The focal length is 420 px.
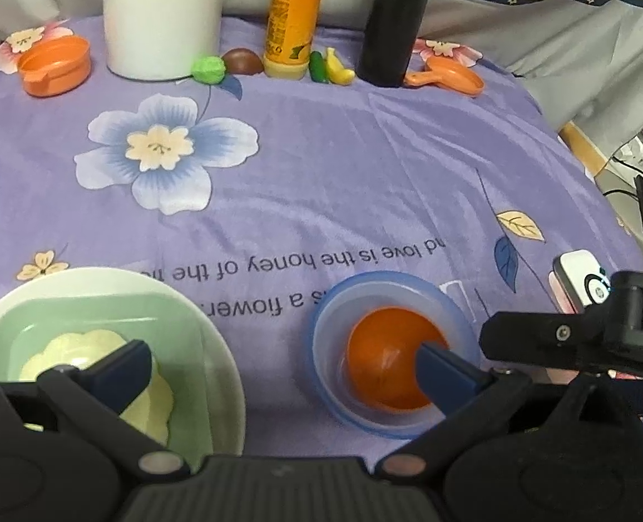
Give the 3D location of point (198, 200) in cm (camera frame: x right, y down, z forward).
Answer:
(-9.8, -4.9, 31.9)

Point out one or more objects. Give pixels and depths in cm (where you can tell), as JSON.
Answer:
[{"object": "orange cup", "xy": [54, 64]}, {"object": "orange bowl", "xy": [379, 359], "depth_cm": 23.1}, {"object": "white plate", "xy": [215, 348], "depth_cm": 22.7}, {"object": "pale yellow scalloped dish", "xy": [76, 348], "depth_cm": 21.2}, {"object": "black cylinder", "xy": [399, 4], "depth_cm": 41.2}, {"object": "blue bowl", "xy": [333, 320], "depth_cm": 23.4}]

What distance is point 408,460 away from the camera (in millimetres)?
65

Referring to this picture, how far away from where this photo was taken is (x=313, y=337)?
8.77 inches

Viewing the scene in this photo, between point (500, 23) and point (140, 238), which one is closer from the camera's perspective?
point (140, 238)

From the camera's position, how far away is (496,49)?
59.4 centimetres

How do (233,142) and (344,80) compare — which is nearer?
(233,142)

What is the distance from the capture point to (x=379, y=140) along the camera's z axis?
16.43 inches

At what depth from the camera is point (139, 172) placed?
12.77 inches

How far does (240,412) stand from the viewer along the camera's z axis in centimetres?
20.6

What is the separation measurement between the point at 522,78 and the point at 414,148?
0.410 metres

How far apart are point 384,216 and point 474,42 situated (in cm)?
44.6

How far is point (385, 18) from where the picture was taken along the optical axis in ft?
1.410

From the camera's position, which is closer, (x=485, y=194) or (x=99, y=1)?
(x=485, y=194)

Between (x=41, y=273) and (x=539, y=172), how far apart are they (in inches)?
20.86

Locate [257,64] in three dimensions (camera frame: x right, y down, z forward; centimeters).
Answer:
(-7.2, -23.3, 44.8)

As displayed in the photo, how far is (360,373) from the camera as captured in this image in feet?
0.726
